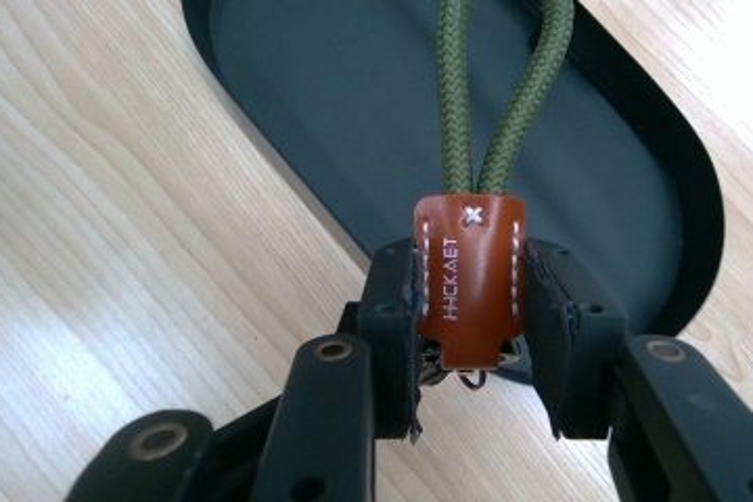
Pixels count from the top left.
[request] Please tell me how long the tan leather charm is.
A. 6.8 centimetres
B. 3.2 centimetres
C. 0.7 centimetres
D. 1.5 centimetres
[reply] B
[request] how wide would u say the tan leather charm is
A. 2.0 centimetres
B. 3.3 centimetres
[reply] A
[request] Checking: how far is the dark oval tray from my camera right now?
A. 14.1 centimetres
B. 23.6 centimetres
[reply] B
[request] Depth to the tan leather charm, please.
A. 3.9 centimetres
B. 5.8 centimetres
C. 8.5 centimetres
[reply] C
